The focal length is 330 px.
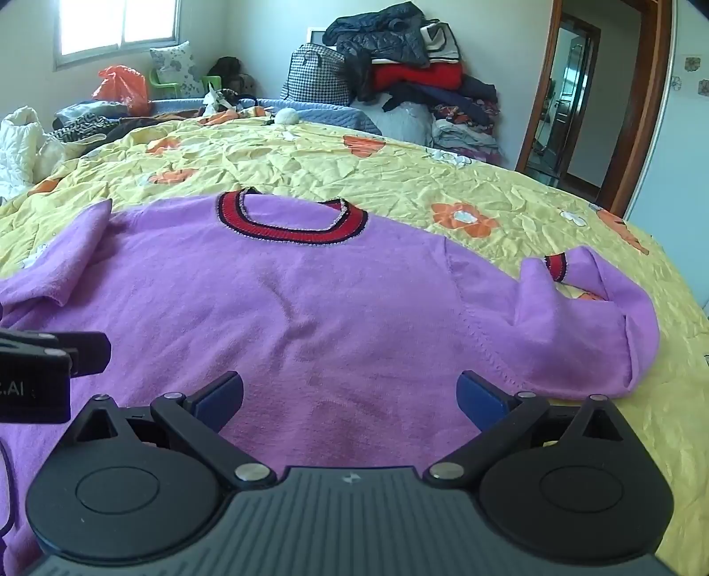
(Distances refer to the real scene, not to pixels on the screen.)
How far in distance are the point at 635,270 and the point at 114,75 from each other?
6.465 feet

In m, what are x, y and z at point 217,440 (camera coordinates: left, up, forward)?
(0.031, -0.032, 0.066)

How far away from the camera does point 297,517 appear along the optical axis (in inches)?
1.75

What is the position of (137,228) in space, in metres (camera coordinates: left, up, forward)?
(0.246, 0.081, 0.316)

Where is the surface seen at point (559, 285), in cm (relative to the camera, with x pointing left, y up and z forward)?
(-23.7, 1.6, 32.8)

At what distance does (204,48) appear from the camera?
6.570 ft

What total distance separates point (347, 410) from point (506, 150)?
8.045 feet

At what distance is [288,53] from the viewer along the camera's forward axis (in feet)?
7.014

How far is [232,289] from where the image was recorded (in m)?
0.259

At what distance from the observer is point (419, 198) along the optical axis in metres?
0.456

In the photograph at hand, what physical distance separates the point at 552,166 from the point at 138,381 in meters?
4.209

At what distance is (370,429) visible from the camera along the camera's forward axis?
0.597 ft

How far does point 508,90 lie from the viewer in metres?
1.774

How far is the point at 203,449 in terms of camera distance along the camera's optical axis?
0.201 feet

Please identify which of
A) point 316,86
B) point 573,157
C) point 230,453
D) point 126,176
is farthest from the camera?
point 573,157

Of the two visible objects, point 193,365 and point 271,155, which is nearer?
point 193,365

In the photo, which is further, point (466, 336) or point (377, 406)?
point (466, 336)

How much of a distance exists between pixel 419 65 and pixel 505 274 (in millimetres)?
1760

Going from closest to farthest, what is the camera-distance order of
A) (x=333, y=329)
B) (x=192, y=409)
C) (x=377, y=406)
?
(x=192, y=409), (x=377, y=406), (x=333, y=329)

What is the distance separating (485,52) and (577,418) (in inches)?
97.68

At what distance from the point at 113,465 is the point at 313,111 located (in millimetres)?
1040

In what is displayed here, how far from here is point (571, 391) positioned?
20.6cm

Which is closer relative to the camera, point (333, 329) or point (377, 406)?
point (377, 406)
